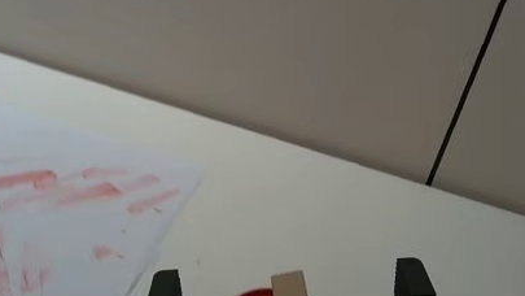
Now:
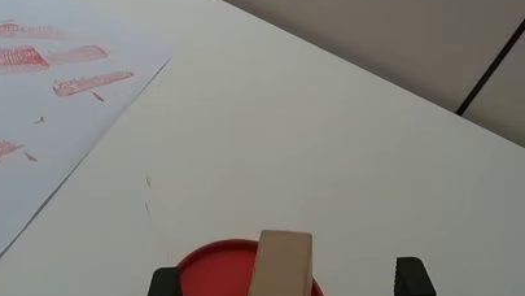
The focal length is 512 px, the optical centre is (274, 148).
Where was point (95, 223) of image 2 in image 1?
hidden
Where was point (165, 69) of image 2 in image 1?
[201, 184]
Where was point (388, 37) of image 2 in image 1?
[362, 135]
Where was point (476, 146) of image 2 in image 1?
[443, 207]
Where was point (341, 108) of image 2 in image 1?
[333, 193]
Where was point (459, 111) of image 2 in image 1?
[428, 182]
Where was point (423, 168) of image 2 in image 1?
[401, 229]
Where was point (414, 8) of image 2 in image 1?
[375, 112]
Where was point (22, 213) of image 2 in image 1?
[120, 293]
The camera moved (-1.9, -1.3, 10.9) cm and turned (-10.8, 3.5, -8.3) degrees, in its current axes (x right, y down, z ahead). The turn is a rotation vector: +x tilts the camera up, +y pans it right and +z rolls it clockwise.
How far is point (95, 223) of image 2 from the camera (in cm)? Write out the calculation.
In image 1: hidden, so can't triangulate
Depth ≈ 21.6 cm
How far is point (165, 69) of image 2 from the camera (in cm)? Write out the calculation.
In image 1: (201, 184)
Lens distortion: small
With the camera's turn undone = (201, 184) rotated by (10.8, -3.5, 8.3) degrees = (171, 74)
Disparity in x = 171 − 165 = 6 px, too small to triangulate
Depth ≈ 29.0 cm
